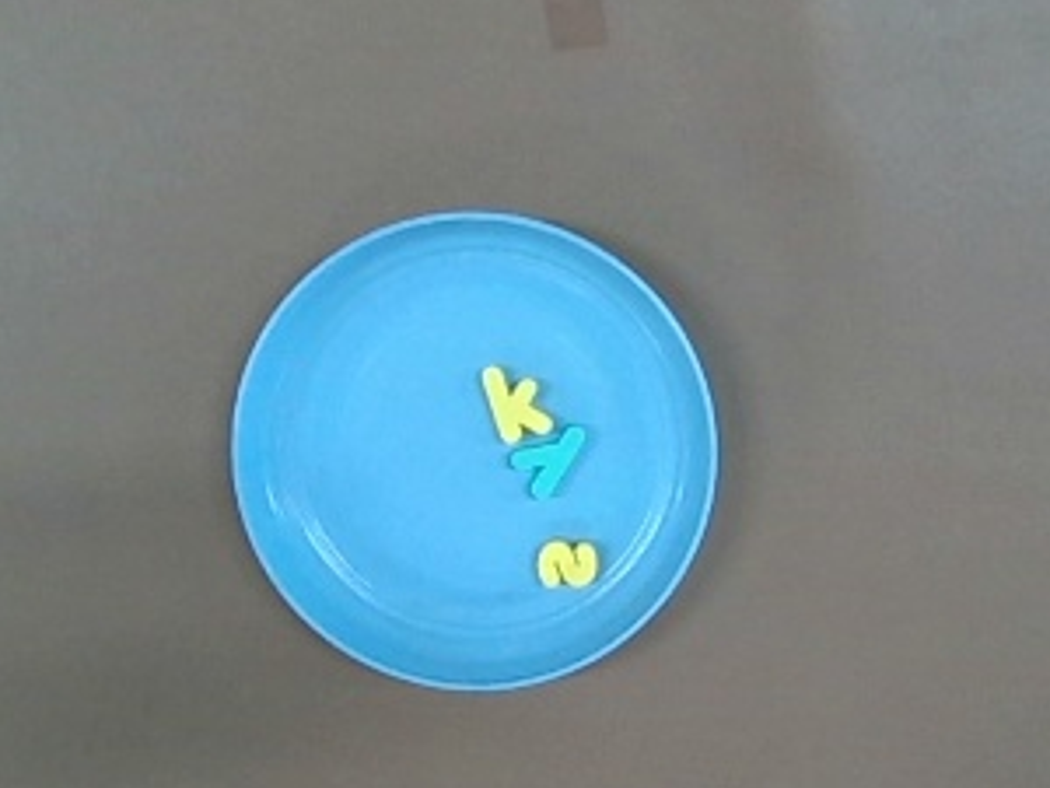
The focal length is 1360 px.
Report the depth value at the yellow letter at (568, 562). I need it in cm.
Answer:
57.5 cm
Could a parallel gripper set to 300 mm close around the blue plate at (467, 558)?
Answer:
Yes
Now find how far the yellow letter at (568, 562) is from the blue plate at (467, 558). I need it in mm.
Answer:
44 mm
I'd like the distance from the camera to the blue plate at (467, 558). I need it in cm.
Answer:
57.9 cm
